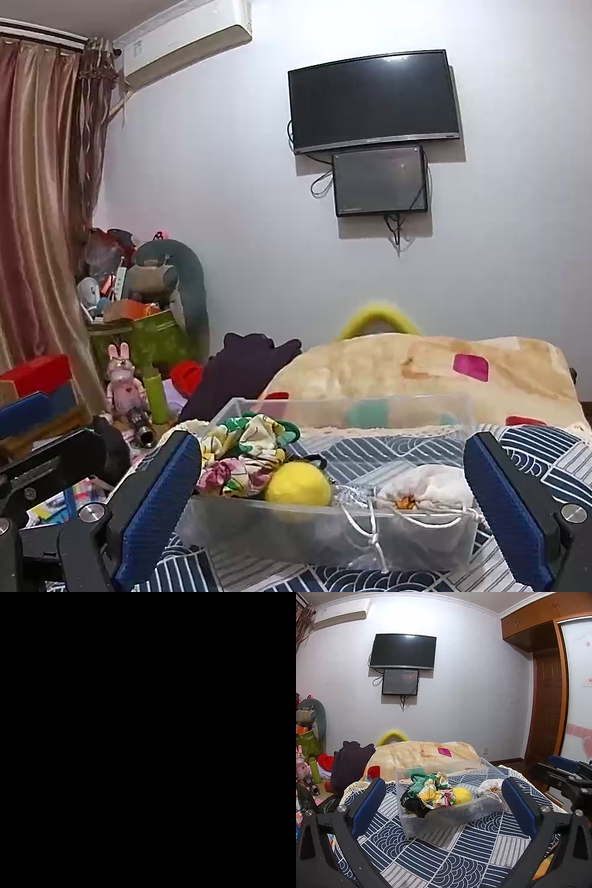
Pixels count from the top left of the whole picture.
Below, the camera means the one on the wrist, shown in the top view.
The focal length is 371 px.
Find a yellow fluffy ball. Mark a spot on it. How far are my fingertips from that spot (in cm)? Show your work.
Where the fingertips would meet: pixel (333, 443), depth ≈ 12.9 cm
Yellow fluffy ball: pixel (299, 483), depth ≈ 24.5 cm
Ahead = object depth − fingertip depth = 24.5 − 12.9 = 11.6 cm
Right of the fingertips ≈ -2.3 cm
Down from the fingertips ≈ 6.3 cm
Distance = √(ahead² + right² + down²) = √(11.6² + (-2.3)² + 6.3²) = 13.4 cm
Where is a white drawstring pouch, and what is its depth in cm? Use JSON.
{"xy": [425, 492], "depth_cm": 21.6}
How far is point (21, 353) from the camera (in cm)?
133.8
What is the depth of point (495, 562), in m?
0.22
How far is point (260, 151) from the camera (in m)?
1.58
